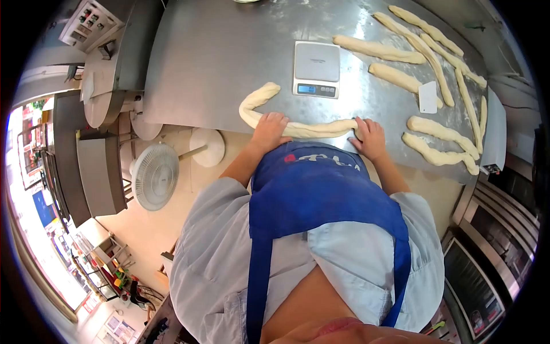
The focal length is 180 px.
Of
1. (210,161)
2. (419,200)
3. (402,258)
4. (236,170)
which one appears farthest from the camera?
(210,161)

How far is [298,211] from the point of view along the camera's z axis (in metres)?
0.202

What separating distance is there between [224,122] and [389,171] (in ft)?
1.887

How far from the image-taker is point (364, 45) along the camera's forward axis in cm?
44.2

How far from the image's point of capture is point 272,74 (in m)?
0.524

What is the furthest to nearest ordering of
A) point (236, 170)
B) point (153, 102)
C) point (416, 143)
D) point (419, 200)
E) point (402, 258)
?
1. point (153, 102)
2. point (416, 143)
3. point (236, 170)
4. point (419, 200)
5. point (402, 258)

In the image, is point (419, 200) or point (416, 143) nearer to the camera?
point (419, 200)

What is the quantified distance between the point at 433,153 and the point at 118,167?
79.83 inches

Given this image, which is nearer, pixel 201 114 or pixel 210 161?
pixel 201 114

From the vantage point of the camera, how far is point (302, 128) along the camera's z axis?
1.786ft

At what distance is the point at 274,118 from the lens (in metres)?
0.524

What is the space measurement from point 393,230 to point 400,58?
60.5cm

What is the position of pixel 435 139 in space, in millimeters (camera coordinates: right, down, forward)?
(656, -120, 502)

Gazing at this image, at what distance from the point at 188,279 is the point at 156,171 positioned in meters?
0.696

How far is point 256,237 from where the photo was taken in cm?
19.2

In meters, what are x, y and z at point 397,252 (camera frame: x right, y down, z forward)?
(0.149, 0.103, 0.162)

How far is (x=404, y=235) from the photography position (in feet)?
0.574

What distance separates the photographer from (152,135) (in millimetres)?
920

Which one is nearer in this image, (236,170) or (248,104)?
(236,170)

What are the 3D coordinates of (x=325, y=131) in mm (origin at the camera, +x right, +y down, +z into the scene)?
(155, -119, 537)

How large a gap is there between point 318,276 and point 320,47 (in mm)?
591

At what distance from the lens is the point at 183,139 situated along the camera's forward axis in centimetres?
138.8

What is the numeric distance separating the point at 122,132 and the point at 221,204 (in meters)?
2.257
